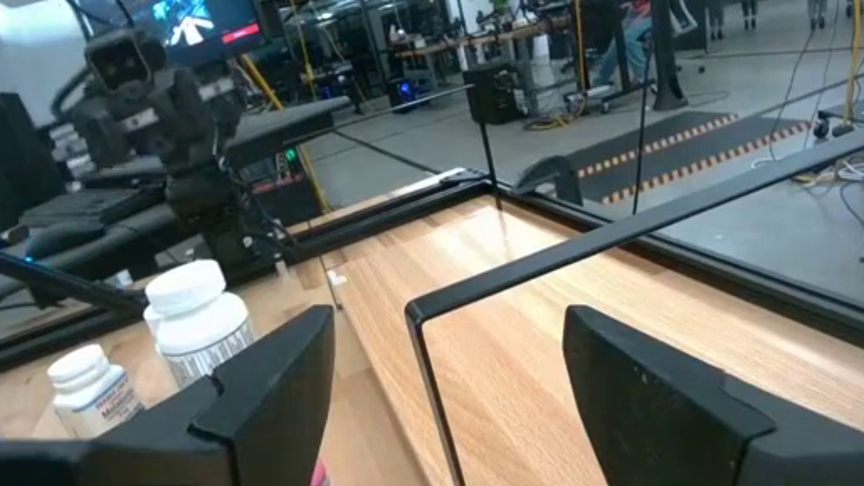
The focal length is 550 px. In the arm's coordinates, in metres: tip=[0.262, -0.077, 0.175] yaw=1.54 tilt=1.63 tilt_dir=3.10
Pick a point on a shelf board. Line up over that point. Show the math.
Shelf board: at (543, 322)
Where the gripper would land: below the image
Error right in the image ~ 0.050 m
Error up in the image ~ 0.246 m
Image right, in the arm's axes = (cos(yaw), sin(yaw)) = (cos(1.54), sin(1.54)) = (0.031, 1.000)
Image up, in the arm's axes = (-sin(yaw), cos(yaw)) = (-1.000, 0.031)
Move = error right * image right + error up * image up = 0.050 * (0.031, 1.000) + 0.246 * (-1.000, 0.031) = (-0.244, 0.058) m
Target = tip + move = (0.262, -0.077) + (-0.244, 0.058) = (0.018, -0.019) m
Distance to move = sqrt((-0.244)**2 + 0.058**2) = 0.251 m
Already lined up (within 0.02 m)? 0.251 >= 0.02, so no
